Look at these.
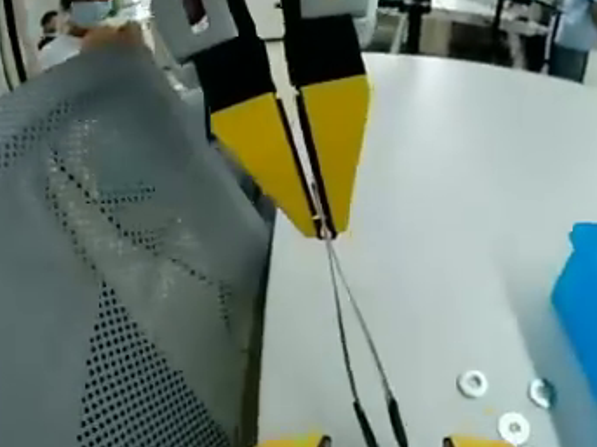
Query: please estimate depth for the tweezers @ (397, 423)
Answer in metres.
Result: 0.138 metres.
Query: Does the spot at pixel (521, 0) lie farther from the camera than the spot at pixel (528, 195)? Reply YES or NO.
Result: YES.
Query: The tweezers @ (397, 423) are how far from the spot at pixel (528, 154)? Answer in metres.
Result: 0.307 metres.
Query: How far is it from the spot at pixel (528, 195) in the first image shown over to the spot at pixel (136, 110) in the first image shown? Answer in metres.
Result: 0.289 metres.
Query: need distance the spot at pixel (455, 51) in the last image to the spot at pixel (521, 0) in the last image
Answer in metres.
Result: 0.988 metres.
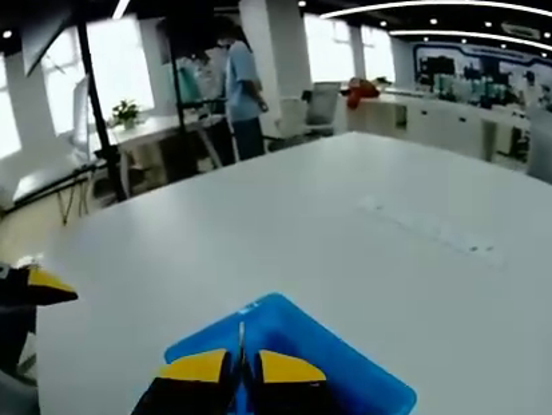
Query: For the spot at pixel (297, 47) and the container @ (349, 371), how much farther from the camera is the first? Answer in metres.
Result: 3.366 metres.
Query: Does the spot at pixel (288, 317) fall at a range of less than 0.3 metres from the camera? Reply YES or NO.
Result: YES.
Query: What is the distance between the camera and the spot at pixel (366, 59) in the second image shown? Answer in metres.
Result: 5.216 metres.
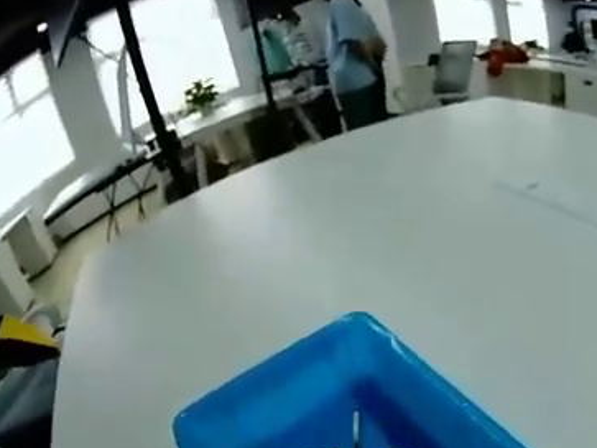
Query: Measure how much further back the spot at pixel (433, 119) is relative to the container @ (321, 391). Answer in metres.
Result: 0.552 metres.
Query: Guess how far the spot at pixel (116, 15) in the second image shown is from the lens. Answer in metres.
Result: 2.770 metres.
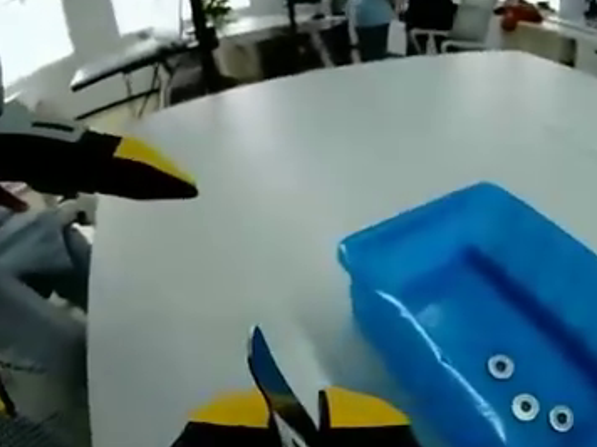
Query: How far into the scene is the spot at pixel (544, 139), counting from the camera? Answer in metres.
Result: 0.366 metres.
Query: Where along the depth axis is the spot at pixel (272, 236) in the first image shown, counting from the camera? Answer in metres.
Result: 0.242 metres.
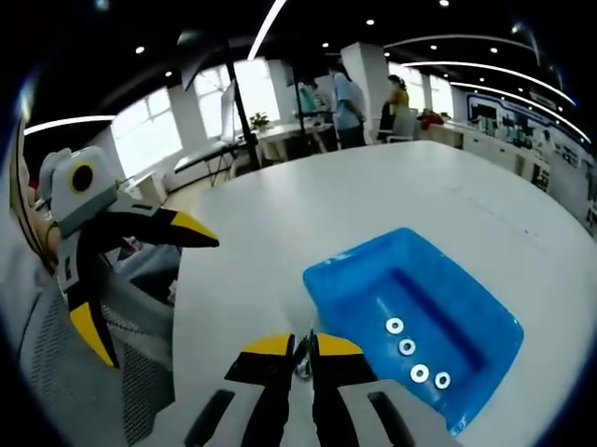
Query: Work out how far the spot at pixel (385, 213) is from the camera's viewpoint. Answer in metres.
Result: 0.305 metres.
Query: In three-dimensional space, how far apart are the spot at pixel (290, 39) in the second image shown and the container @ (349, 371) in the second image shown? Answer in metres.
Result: 4.078 metres.
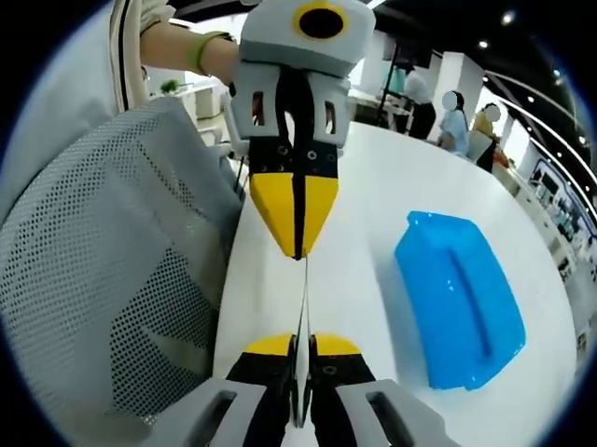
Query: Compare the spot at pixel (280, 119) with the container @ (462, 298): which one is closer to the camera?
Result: The spot at pixel (280, 119).
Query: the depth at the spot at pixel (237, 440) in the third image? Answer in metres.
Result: 0.164 metres.
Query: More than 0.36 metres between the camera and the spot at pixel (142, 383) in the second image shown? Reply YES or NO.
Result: NO.
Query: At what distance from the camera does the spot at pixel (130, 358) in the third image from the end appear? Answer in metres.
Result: 0.189 metres.
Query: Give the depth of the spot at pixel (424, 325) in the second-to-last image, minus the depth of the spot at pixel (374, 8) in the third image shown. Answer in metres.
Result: -3.013 metres.
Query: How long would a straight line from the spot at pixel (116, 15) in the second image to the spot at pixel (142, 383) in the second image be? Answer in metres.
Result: 4.312 metres.
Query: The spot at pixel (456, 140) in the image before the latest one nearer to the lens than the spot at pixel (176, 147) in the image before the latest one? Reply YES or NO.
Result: YES.
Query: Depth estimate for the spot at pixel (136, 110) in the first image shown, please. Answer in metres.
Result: 0.166 metres.
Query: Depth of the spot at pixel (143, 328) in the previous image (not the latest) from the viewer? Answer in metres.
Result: 0.150 metres.
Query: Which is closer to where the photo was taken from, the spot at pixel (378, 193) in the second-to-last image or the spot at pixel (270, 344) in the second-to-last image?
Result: The spot at pixel (270, 344) in the second-to-last image.
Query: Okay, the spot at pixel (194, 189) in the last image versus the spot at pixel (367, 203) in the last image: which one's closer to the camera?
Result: The spot at pixel (194, 189) in the last image.
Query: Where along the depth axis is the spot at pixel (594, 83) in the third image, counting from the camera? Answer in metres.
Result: 1.524 metres.
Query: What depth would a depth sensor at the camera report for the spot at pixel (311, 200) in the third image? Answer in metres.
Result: 0.476 metres.
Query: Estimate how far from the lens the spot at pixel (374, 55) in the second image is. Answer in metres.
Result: 5.287 metres.
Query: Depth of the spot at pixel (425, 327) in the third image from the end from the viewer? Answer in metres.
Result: 0.189 metres.
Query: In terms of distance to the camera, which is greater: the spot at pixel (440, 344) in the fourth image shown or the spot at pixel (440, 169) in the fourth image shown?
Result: The spot at pixel (440, 169) in the fourth image shown.
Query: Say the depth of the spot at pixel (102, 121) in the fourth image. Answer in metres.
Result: 3.199 metres.
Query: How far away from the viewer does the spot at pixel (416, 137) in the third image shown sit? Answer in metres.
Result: 0.628 metres.
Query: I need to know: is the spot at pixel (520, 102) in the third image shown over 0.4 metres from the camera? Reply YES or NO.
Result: YES.
